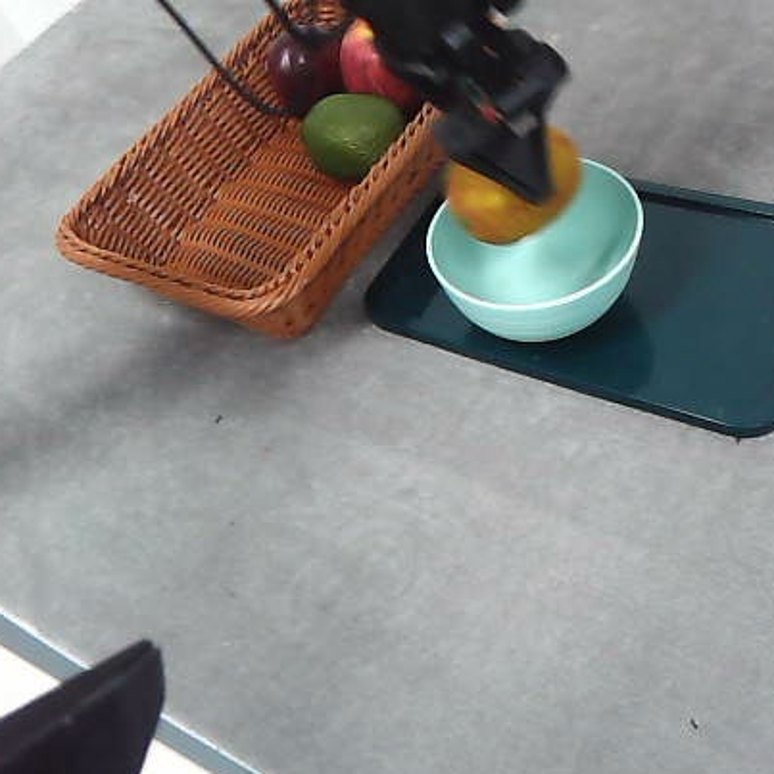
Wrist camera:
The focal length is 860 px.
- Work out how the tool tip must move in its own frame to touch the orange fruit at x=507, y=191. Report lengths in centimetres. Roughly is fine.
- 1 centimetre right, 4 centimetres up, 35 centimetres forward
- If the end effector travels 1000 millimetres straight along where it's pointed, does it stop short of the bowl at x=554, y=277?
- No
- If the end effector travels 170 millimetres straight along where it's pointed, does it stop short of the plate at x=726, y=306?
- Yes
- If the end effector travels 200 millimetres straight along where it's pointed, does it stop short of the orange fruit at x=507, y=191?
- Yes
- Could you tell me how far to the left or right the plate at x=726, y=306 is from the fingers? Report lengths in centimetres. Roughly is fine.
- 14 centimetres right
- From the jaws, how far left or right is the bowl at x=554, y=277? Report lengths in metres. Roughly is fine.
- 0.04 metres right
